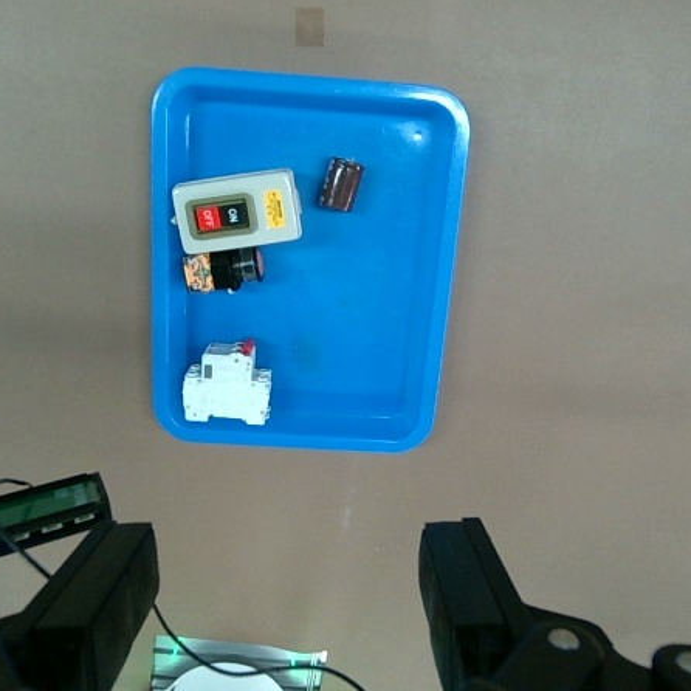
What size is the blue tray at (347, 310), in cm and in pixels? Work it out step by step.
Actual size ~ 33.0 cm
Opposite edges: (287, 446), (314, 77)
Apparent size = sqrt((314 - 287)**2 + (446 - 77)**2) = 370 px
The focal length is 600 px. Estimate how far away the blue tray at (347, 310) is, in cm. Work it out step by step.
Depth = focal length * actual size / apparent size = 600 * 33.0 / 370 = 53.5 cm
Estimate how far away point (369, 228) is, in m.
0.55
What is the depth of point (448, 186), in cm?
51.0
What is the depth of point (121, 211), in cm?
53.8
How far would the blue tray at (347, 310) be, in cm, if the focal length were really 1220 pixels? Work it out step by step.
Depth = focal length * actual size / apparent size = 1220 * 33.0 / 370 = 108.8 cm
